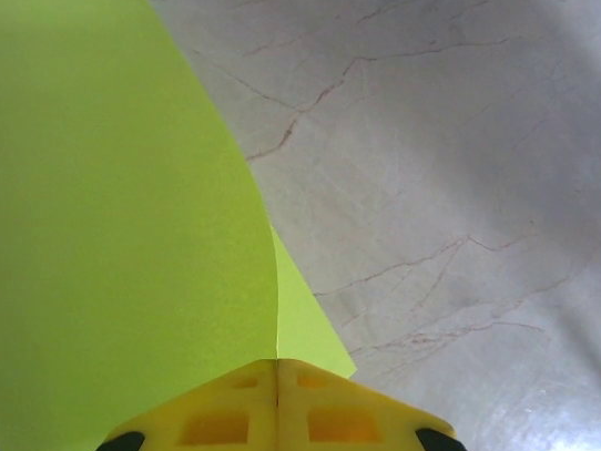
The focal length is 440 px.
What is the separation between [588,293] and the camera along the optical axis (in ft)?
0.713

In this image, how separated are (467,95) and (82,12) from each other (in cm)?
15.7

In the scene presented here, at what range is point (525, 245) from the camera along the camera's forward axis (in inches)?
7.93

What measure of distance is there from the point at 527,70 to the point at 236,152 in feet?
0.528

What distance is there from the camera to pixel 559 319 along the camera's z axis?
8.10 inches

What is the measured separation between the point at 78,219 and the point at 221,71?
68 millimetres

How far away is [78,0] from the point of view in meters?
0.125

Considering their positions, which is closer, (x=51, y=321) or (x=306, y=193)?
(x=51, y=321)

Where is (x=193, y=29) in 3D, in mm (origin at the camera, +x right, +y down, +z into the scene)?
(-36, -66, 143)

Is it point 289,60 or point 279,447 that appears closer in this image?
point 279,447

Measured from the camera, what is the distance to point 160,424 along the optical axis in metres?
0.065

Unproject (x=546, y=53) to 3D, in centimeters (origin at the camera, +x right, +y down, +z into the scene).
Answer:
(12.5, -8.7, 22.6)

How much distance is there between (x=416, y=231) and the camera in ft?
0.574

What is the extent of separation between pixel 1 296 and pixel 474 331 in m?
0.168

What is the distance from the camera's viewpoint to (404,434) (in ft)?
0.209

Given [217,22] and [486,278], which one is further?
[486,278]

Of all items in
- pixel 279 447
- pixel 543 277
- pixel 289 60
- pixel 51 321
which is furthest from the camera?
pixel 543 277

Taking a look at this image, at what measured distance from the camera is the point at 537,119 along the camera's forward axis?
8.53 inches

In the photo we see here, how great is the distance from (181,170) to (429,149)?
10.4 centimetres

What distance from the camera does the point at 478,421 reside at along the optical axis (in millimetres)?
177

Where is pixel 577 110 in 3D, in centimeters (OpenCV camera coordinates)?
(14.3, -6.0, 23.2)

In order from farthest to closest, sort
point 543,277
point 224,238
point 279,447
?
point 543,277, point 224,238, point 279,447

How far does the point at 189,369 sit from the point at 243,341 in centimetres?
1.9
